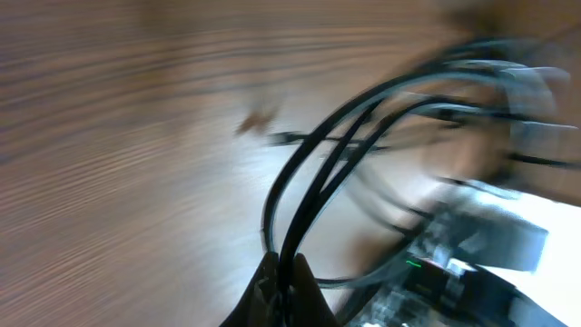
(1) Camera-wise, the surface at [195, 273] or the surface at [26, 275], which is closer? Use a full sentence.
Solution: Between the surface at [195, 273] and the surface at [26, 275], the one closer to the camera is the surface at [26, 275].
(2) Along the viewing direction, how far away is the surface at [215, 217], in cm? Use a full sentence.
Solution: Relative to the camera, the surface at [215, 217] sits at a depth of 21.0 cm.
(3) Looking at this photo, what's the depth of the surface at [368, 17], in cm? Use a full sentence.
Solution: The surface at [368, 17] has a depth from the camera of 27.2 cm.
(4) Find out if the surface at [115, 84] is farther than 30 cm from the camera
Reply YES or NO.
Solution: NO.
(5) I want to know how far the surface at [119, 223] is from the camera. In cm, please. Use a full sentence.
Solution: The surface at [119, 223] has a depth from the camera of 16.4 cm.
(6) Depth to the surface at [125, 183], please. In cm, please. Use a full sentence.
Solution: Along the camera's viewing axis, the surface at [125, 183] is 16.1 cm out.
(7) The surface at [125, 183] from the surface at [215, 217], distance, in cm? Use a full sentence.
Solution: The actual distance between the surface at [125, 183] and the surface at [215, 217] is close to 6.7 cm.
